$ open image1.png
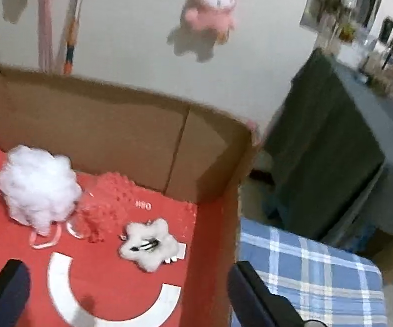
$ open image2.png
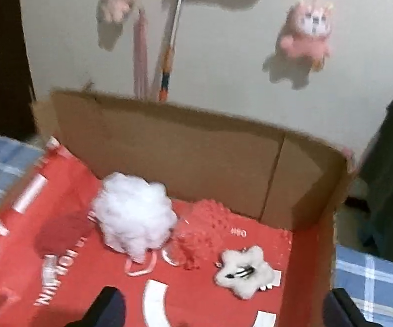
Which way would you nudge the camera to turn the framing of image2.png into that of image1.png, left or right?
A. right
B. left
A.
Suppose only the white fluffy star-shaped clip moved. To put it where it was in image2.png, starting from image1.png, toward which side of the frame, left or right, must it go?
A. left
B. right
B.
